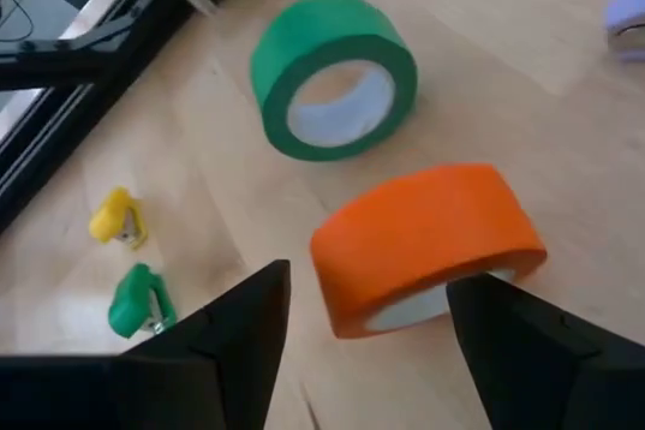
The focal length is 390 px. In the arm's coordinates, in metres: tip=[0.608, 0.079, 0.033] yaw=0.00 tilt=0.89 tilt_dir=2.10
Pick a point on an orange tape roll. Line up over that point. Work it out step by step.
Orange tape roll: at (429, 243)
Going straight down, the gripper lands at: (374, 280)
Error right in the picture: about 0.022 m
Error up in the picture: about 0.002 m
Picture right, in the arm's axes = (cos(yaw), sin(yaw)) = (cos(0.00), sin(0.00)) = (1.000, 0.000)
Picture up, in the arm's axes = (-sin(yaw), cos(yaw)) = (0.000, 1.000)
Move = error right * picture right + error up * picture up = 0.022 * (1.000, 0.000) + 0.002 * (0.000, 1.000) = (0.022, 0.002) m
Goal = tip + move = (0.608, 0.079) + (0.022, 0.002) = (0.630, 0.081) m
Distance to move = sqrt(0.022^2 + 0.002^2) = 0.022 m
Lined up before the move (within 0.02 m)? 0.022 >= 0.02, so no
